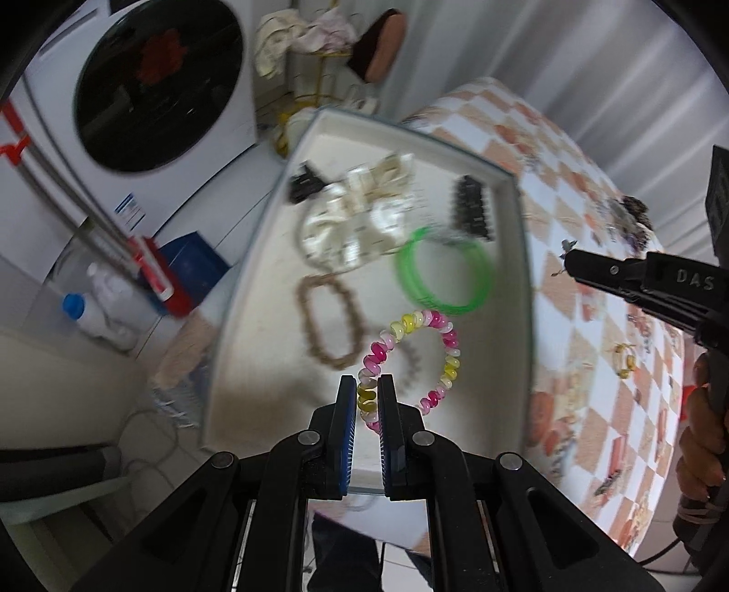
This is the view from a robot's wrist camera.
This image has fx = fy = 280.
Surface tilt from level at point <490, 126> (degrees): 0
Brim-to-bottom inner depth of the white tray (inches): 1.0
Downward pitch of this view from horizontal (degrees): 67
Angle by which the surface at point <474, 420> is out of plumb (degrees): 89
